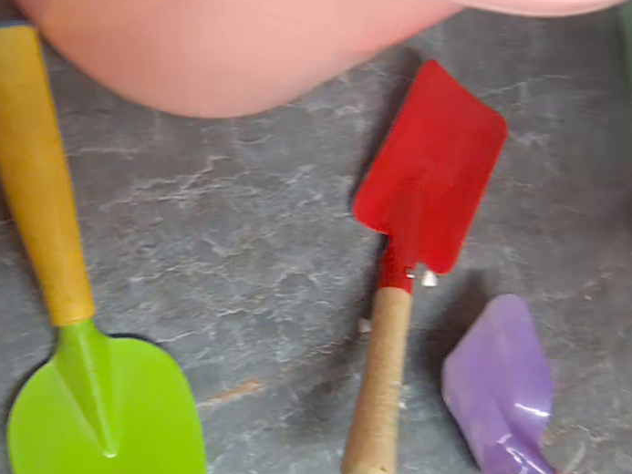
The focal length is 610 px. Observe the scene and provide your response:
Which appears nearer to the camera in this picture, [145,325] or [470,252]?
[145,325]

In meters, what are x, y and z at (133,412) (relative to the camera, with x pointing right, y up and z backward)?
(-0.075, -0.067, -0.240)

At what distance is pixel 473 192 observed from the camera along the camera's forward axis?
0.343 metres

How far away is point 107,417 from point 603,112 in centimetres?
36.1

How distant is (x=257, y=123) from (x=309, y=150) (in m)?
0.030

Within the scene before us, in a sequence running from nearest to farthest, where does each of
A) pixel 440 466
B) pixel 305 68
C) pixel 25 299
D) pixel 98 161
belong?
1. pixel 305 68
2. pixel 25 299
3. pixel 98 161
4. pixel 440 466

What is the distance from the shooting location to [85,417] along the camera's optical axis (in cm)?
23.1

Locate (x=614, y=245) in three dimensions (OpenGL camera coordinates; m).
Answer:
(0.191, -0.006, -0.418)

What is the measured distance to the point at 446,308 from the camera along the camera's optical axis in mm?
338

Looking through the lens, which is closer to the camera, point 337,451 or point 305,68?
point 305,68

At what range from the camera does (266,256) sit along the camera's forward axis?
28.5 centimetres

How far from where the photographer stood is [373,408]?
26.4cm

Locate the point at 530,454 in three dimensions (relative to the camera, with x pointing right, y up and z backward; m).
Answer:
(0.116, -0.113, -0.344)

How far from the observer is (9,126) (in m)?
0.204

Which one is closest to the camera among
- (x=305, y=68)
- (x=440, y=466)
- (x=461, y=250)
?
(x=305, y=68)

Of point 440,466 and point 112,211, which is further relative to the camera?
point 440,466

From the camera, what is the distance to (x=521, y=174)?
0.380 metres

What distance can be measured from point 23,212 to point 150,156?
0.064m

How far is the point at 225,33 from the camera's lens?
7.02 inches

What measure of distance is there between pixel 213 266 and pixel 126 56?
96 millimetres

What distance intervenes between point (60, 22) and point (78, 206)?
0.067 metres

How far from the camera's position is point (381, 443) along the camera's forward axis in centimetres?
25.5

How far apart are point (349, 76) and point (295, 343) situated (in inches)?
5.19
